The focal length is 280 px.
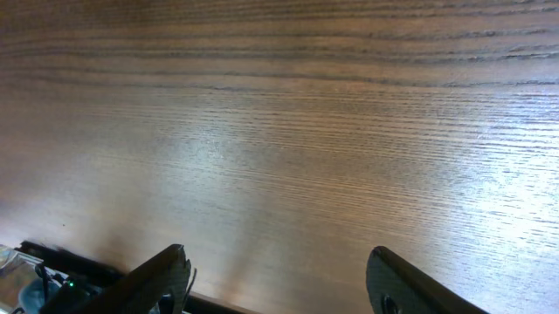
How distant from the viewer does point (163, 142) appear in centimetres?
21.7

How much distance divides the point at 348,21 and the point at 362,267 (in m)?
0.179

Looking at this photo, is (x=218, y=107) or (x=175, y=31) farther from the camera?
(x=218, y=107)

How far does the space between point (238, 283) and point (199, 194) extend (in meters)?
0.134

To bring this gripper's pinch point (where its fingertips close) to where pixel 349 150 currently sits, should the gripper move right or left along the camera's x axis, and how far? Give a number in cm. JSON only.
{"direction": "right", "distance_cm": 4.2}

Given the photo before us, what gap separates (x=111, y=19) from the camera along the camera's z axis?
0.167m

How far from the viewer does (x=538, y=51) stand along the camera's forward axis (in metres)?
0.105

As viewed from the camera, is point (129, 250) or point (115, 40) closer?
point (115, 40)

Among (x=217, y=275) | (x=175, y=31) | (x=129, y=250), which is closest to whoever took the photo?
(x=175, y=31)

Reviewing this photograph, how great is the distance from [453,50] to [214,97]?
0.125 meters

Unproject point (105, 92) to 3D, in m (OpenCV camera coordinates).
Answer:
(-0.127, -0.047, 0.208)

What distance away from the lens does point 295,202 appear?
20.3 centimetres

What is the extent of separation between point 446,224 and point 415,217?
0.057ft

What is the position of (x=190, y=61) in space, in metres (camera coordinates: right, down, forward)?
(-0.050, -0.055, 0.165)

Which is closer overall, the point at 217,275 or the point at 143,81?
the point at 143,81

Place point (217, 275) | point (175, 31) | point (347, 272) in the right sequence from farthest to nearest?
point (217, 275)
point (347, 272)
point (175, 31)

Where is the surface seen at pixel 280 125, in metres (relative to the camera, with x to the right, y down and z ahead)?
(0.002, -0.018, 0.168)

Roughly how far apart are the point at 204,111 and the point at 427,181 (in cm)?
13.9

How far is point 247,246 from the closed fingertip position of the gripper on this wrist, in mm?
177

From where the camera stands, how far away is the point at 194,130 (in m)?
0.197

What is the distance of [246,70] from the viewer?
15.5 centimetres

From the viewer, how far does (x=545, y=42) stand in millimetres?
103

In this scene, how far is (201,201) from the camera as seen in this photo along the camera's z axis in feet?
0.808

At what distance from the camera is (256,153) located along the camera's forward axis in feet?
0.620

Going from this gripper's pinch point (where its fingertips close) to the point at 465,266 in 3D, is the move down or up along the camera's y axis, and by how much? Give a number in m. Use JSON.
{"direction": "down", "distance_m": 0.036}

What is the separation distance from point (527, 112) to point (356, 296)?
19.4cm

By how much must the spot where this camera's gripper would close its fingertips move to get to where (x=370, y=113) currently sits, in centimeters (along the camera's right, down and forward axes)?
(4.8, -5.6, 4.9)
